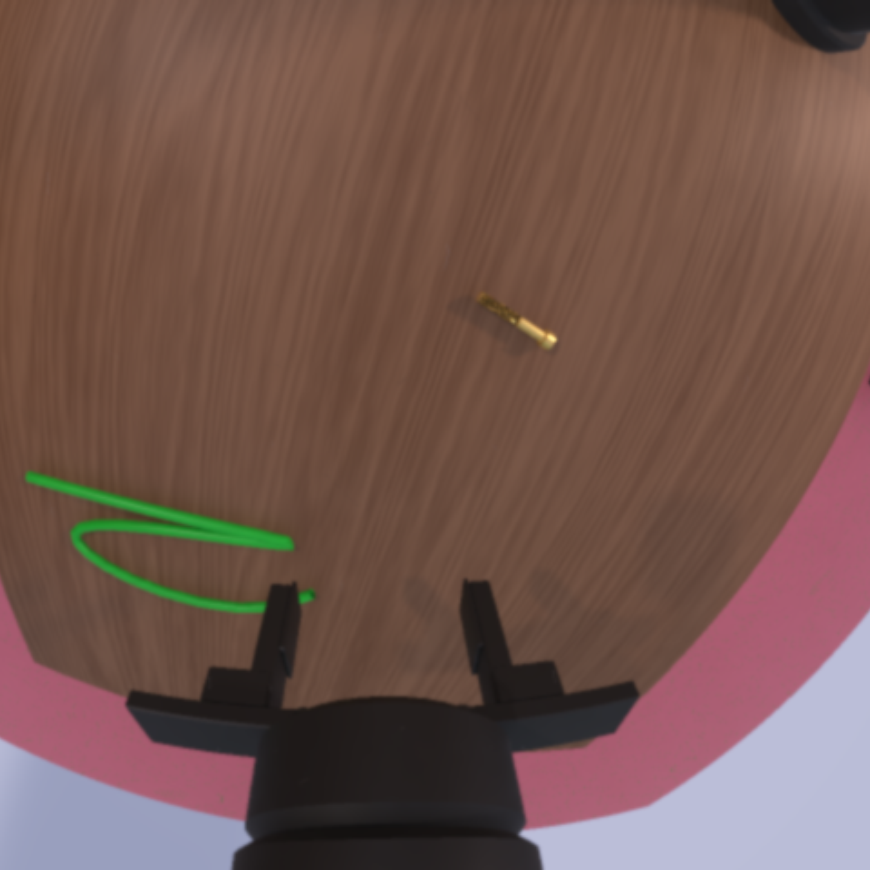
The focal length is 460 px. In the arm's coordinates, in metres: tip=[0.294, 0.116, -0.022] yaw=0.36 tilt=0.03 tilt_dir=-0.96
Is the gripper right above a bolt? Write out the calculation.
Bolt: at (519, 321)
Going straight down, the gripper lands at: (376, 473)
Error right in the picture: about 0.057 m
Error up in the picture: about 0.072 m
Picture right, in the arm's axes = (cos(yaw), sin(yaw)) = (cos(0.36), sin(0.36)) = (0.936, 0.352)
Picture up, in the arm's axes = (-sin(yaw), cos(yaw)) = (-0.352, 0.936)
Move = error right * picture right + error up * picture up = 0.057 * (0.936, 0.352) + 0.072 * (-0.352, 0.936) = (0.028, 0.087) m
Target = tip + move = (0.294, 0.116) + (0.028, 0.087) = (0.322, 0.203) m
Distance to move = sqrt(0.028^2 + 0.087^2) = 0.091 m
Lined up (within 0.02 m)? 0.091 >= 0.02, so no
